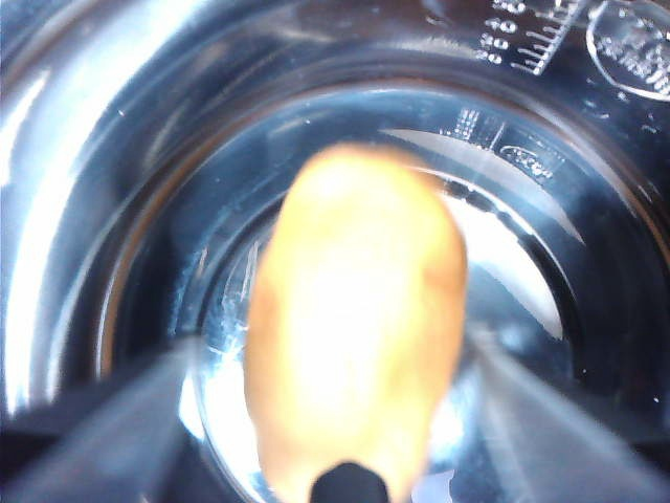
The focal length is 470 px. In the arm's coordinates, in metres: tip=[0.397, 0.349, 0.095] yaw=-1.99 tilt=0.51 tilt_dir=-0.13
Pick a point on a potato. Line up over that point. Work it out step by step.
Potato: pixel (356, 347)
Where the gripper would land: (342, 341)
Offset right in the image ≈ 0.010 m
Offset up in the image ≈ 0.003 m
Image right, in the arm's axes = (cos(yaw), sin(yaw)) = (cos(-1.99), sin(-1.99)) = (-0.407, -0.913)
Image up, in the arm's axes = (-sin(yaw), cos(yaw)) = (0.913, -0.407)
Move = offset right × image right + offset up × image up = 0.010 × (-0.407, -0.913) + 0.003 × (0.913, -0.407) = (-0.001, -0.010) m
Goal = tip + move = (0.397, 0.349) + (-0.001, -0.010) = (0.396, 0.339) m
Distance to move = √((-0.001)² + (-0.010)²) = 0.010 m
Lined up before moving (within 0.02 m)? 0.010 < 0.02, so yes
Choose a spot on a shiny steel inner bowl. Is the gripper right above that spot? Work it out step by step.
Shiny steel inner bowl: pixel (95, 210)
Where the gripper would land: (342, 341)
Offset right in the image ≈ -0.070 m
Offset up in the image ≈ 0.036 m
Image right, in the arm's axes = (cos(yaw), sin(yaw)) = (cos(-1.99), sin(-1.99)) = (-0.407, -0.913)
Image up, in the arm's axes = (-sin(yaw), cos(yaw)) = (0.913, -0.407)
Move = offset right × image right + offset up × image up = -0.070 × (-0.407, -0.913) + 0.036 × (0.913, -0.407) = (0.061, 0.049) m
Goal = tip + move = (0.397, 0.349) + (0.061, 0.049) = (0.458, 0.398) m
Distance to move = √(0.061² + 0.049²) = 0.078 m
Lined up (within 0.02 m)? 0.078 ≥ 0.02, so no
